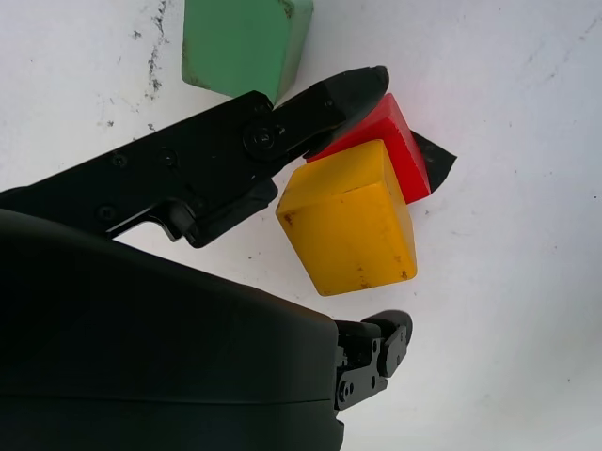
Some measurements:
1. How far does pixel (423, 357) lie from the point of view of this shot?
13.0 inches.
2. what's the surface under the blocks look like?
It's a flat, whitish surface with some dark scuffs and specks.
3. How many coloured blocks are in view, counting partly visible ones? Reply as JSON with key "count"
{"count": 3}
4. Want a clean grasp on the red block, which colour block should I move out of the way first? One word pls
Yellow
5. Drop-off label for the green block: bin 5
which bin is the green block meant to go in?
Bin 5
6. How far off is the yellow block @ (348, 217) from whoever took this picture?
5.7 inches.
